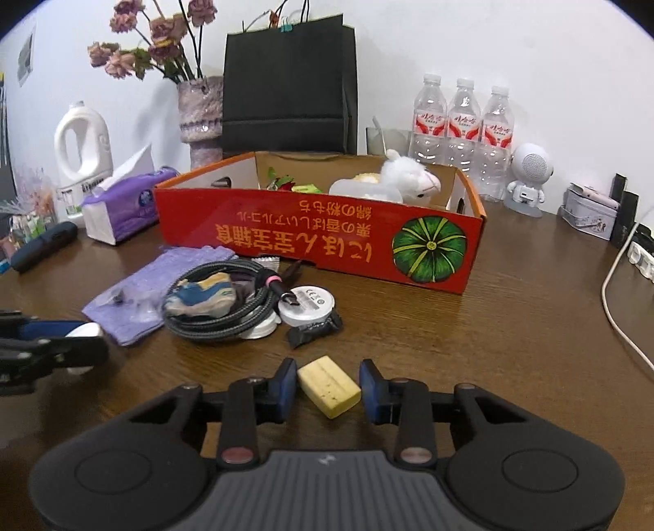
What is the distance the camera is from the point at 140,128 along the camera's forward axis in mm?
717

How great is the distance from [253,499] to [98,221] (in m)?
0.439

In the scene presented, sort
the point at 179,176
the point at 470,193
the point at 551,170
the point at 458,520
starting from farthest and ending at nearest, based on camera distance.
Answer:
the point at 551,170, the point at 179,176, the point at 470,193, the point at 458,520

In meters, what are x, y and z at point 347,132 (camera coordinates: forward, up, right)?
(0.484, 0.286, 0.033)

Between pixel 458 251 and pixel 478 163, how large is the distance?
0.367 m

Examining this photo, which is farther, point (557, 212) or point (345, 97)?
point (557, 212)

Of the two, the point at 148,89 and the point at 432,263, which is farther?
the point at 148,89

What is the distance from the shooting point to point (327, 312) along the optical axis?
8.27 inches

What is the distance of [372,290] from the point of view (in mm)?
248

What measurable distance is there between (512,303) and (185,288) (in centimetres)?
26.4

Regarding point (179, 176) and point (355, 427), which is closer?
point (355, 427)

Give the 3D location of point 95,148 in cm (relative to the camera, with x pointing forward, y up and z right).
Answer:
(38.5, 26.9, -42.7)

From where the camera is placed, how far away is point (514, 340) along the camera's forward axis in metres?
0.196

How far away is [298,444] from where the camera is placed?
138 millimetres

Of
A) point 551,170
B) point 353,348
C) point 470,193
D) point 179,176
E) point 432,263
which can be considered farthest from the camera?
point 551,170

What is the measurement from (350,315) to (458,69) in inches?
20.98

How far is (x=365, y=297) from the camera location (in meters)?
0.240

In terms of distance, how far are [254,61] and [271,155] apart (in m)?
0.220

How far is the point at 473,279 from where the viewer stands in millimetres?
265

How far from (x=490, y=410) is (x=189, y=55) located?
2.604 feet

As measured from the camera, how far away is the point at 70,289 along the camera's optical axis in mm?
254

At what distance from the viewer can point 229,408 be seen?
0.076 m

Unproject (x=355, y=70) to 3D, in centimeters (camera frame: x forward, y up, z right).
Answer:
(46.5, 43.1, 5.2)
